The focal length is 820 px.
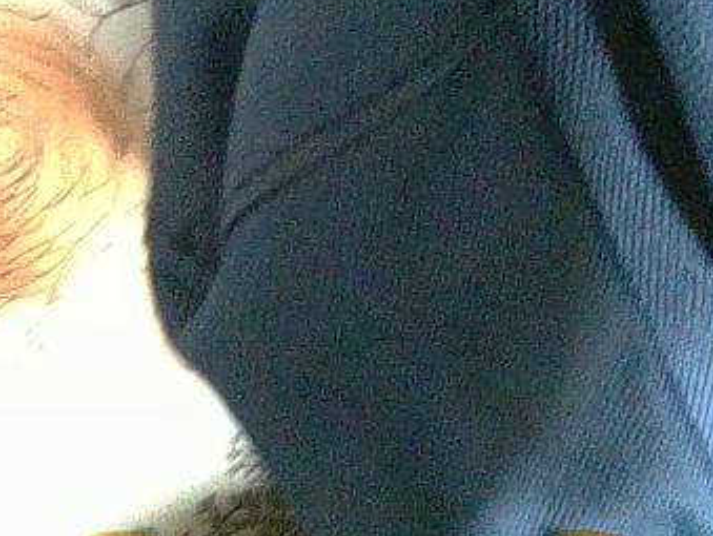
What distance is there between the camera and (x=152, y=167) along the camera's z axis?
12.2 cm

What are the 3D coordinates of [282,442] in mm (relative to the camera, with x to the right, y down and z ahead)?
(-9, 21, 98)

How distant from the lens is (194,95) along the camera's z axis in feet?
0.381

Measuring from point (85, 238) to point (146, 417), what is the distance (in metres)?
0.031

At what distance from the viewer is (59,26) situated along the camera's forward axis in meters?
0.111

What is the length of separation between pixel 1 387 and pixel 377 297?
58mm

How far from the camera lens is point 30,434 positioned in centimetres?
11.8

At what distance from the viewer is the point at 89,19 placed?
0.372ft

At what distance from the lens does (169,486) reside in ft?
0.439

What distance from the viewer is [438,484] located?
0.100 m

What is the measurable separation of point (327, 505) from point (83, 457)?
4.5cm

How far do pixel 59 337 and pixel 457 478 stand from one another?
6.1 centimetres

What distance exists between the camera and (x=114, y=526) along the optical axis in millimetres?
129

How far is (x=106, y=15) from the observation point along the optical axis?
11.5 centimetres

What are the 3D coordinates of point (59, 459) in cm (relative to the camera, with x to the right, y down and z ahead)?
(-4.5, 2.9, 12.2)

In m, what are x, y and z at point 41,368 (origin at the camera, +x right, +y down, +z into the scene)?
(-0.046, 0.015, 0.117)
